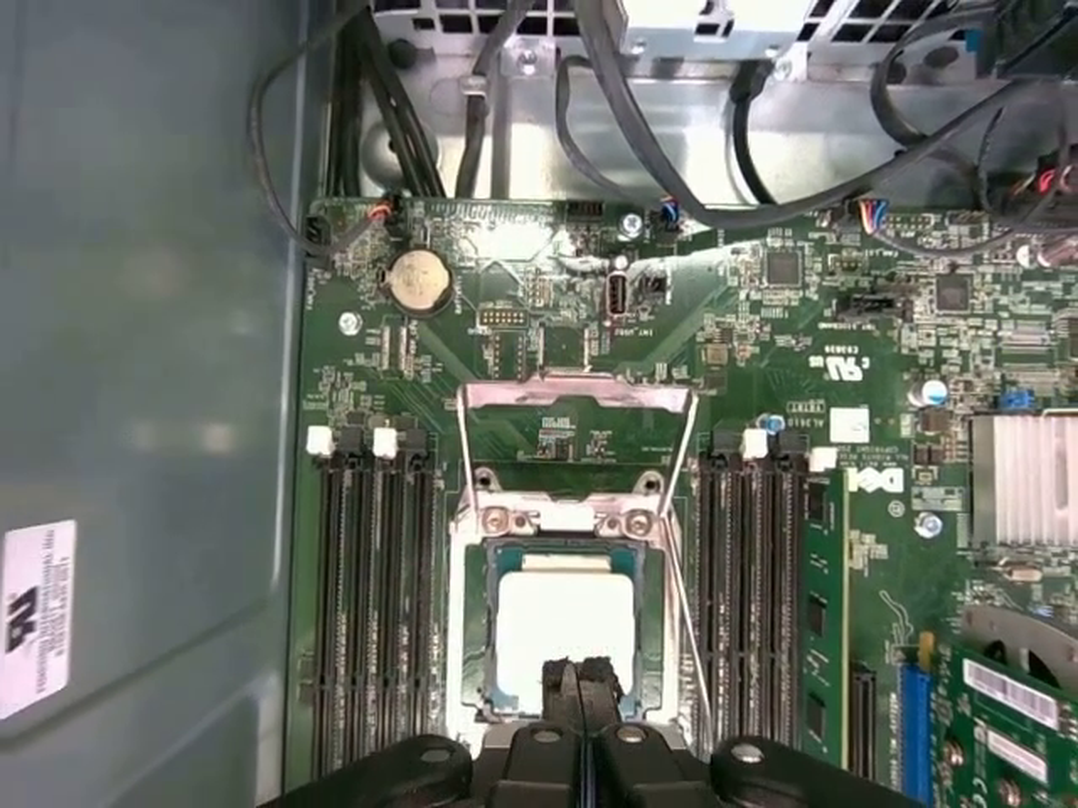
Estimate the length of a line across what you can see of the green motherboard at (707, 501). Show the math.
True size ≈ 22.5 cm
Opposite edges: (295, 491), (972, 509)
Size in pixels = sqrt((972 - 295)^2 + (509 - 491)^2) = 677 px
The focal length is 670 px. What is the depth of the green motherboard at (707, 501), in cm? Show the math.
Distance from the camera = focal length * true size / size in pixels = 670 * 22.5 / 677 = 22.3 cm
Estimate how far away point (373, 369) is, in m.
0.23
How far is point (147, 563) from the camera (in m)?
0.14
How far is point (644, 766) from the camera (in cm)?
9.8
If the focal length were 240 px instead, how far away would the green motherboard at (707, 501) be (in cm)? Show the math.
Distance from the camera = focal length * true size / size in pixels = 240 * 22.5 / 677 = 8.0 cm
